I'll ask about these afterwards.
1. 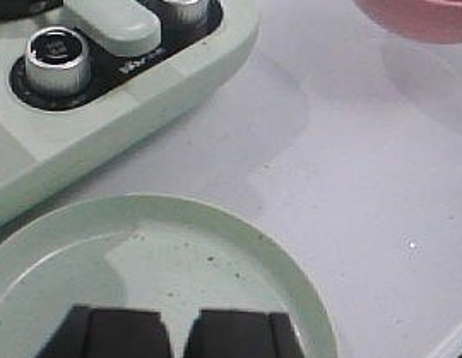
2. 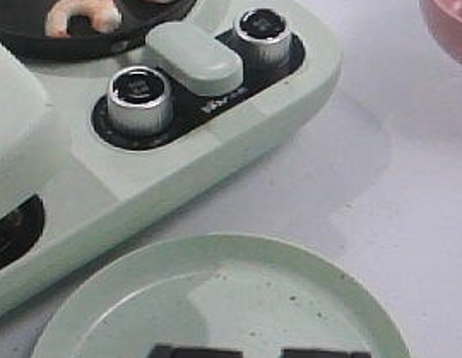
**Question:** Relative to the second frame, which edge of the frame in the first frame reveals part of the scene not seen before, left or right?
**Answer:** right

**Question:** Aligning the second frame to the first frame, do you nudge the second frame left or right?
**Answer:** left

